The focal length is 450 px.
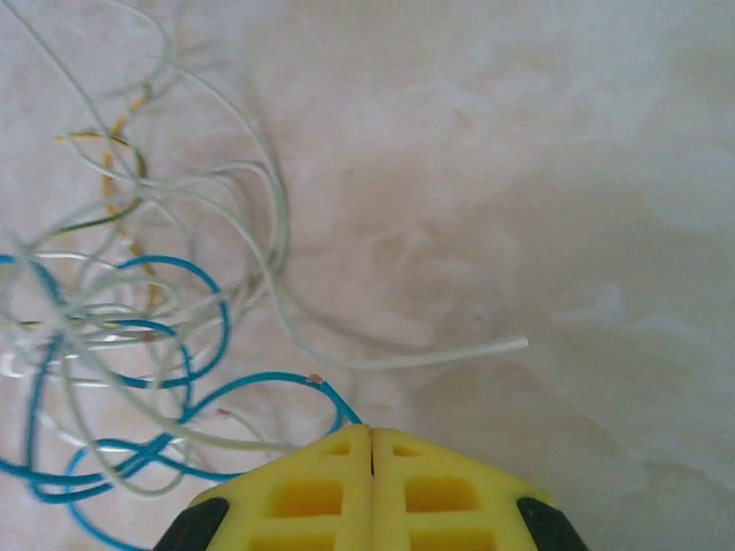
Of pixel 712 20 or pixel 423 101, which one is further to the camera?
pixel 423 101

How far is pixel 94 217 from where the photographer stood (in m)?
0.17

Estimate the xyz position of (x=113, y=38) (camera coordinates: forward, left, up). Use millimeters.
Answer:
(171, 98, 93)

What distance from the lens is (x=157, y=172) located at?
153 millimetres

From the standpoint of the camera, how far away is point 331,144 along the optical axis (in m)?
0.12

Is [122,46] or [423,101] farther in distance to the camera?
[122,46]

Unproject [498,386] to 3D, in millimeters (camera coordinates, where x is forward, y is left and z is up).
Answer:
(94, -27, -22)

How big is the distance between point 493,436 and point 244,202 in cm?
9.2

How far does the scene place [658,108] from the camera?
0.269 ft

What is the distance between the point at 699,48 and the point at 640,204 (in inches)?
1.13

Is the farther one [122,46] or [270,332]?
[122,46]

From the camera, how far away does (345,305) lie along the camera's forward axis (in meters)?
0.11

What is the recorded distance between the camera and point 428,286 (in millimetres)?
103

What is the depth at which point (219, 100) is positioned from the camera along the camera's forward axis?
13.9 centimetres

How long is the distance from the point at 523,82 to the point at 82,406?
0.18 m

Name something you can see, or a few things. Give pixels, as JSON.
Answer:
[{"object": "blue wire", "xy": [334, 396]}]

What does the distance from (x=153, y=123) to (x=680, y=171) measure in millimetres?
155

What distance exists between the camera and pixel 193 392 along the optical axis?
0.14 meters
